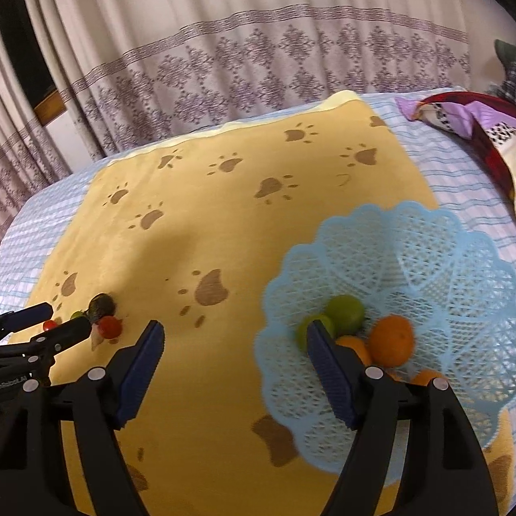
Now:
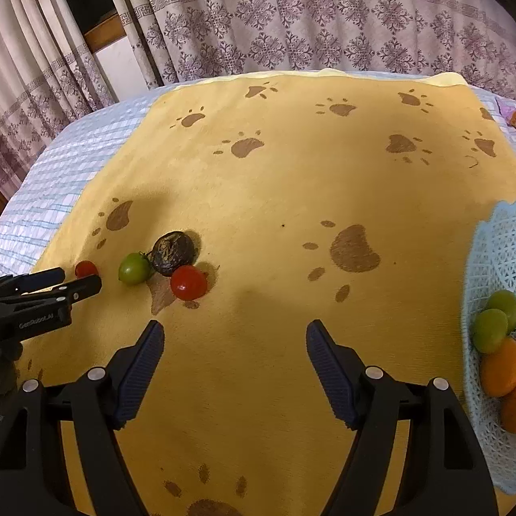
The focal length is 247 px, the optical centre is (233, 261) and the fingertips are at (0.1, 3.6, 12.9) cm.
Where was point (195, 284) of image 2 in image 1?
[115, 328]
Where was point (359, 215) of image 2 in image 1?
[220, 260]
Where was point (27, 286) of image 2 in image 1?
[12, 326]
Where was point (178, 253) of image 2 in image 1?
[102, 308]
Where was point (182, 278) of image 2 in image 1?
[106, 324]
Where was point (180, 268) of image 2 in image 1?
[104, 318]
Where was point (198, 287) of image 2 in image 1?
[117, 329]
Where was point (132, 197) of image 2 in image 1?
[76, 269]
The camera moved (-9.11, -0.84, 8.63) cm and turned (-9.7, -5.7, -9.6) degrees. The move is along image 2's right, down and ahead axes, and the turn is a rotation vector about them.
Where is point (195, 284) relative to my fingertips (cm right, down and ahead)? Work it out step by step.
Match in image 1: (115, 328)
Lens distortion: too large to triangulate
Depth by eye ≈ 18.4 cm
Right of the camera = (x - centre x) × depth / focal length = (195 - 233) × 18.4 / 247 = -2.8 cm
Down from the camera = (y - centre y) × depth / focal length = (284 - 261) × 18.4 / 247 = 1.7 cm
From the fingertips = (right, down, depth) - fingertips = (-2.8, 1.7, 18.4) - (0.1, 3.6, 12.9) = (-2.9, -1.9, 5.5) cm
Between the fingers? no
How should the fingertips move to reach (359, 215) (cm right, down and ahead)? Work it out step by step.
Match in image 1: (220, 260)
Lens distortion: too large to triangulate
Depth by eye ≈ 18.8 cm
Right of the camera ≈ 10.8 cm
Down from the camera ≈ -4.0 cm
From the fingertips = (right, down, depth) - fingertips = (10.8, -4.0, 18.8) - (0.1, 3.6, 12.9) = (10.7, -7.6, 5.9) cm
Between the fingers? no
